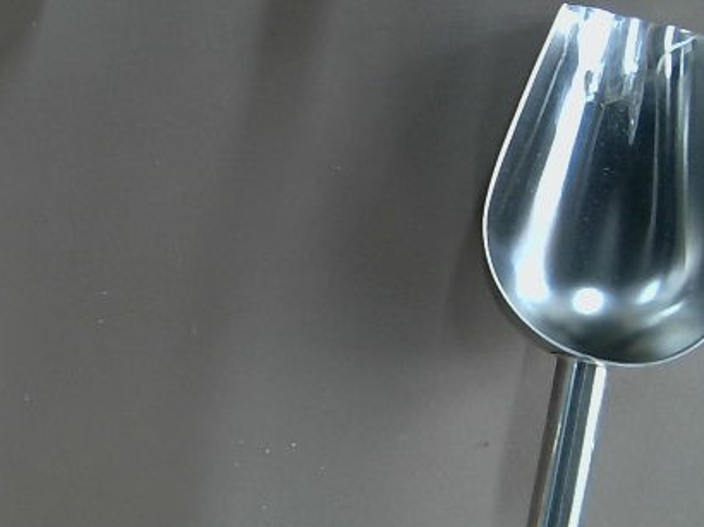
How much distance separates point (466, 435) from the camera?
339 millimetres

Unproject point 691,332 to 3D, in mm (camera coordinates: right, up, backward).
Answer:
(123, -25, -300)

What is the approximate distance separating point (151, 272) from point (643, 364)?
19.3 centimetres

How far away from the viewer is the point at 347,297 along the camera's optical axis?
0.334m

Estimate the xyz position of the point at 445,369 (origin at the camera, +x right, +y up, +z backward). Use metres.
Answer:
(0.039, -0.045, -0.338)

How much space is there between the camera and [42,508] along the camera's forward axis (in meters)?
0.322

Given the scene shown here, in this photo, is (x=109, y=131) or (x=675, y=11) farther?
(x=675, y=11)

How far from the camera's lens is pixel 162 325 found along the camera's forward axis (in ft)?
1.073

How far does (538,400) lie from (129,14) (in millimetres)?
236

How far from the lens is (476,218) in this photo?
340mm

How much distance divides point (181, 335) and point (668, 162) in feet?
0.683

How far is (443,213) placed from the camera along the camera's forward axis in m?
0.338

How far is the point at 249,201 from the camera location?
1.085 ft

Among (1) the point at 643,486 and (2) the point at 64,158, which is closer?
(2) the point at 64,158

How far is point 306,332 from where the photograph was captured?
0.333 m

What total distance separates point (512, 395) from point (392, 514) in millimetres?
71

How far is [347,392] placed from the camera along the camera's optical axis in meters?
0.334

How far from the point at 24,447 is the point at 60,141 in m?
0.129

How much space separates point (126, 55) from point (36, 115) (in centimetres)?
4.5

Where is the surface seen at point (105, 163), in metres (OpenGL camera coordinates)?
(-0.103, 0.042, -0.325)
